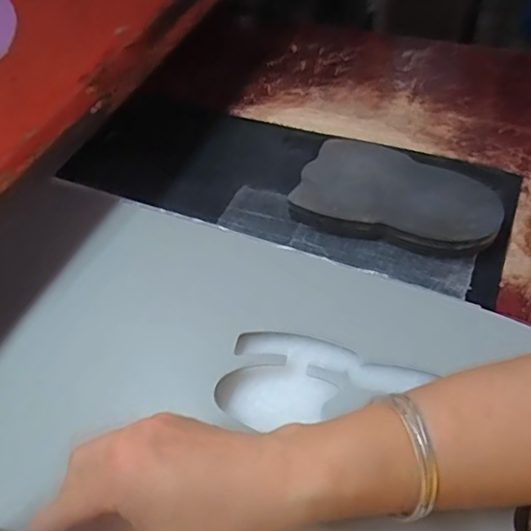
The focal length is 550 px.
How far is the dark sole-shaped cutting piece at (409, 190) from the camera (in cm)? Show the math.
Edges: (300, 177), (503, 222)
True size ~ 20.0 cm
Size in the image = sqrt((503 - 300)**2 + (222 - 177)**2) = 208 px
Depth = focal length * true size / size in the image = 550 * 20.0 / 208 = 52.9 cm
